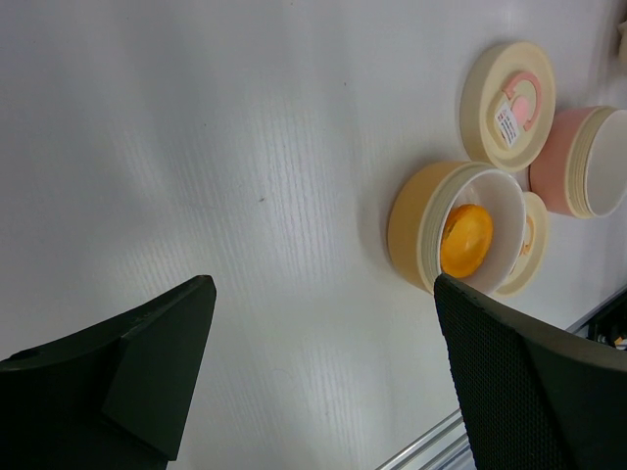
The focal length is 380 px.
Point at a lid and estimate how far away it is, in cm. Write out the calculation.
Position in the image: (536, 227)
Edge pixels: (513, 295), (541, 199)
Span in the image = √((541 − 513)² + (295 − 199)²) = 100 px
Real span ≈ 10.6 cm
Distance from the camera = focal length × real span ÷ span in the image = 380 × 10.6 ÷ 100 = 40.3 cm
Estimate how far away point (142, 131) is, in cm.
20.8
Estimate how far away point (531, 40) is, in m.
0.362
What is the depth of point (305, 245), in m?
0.280
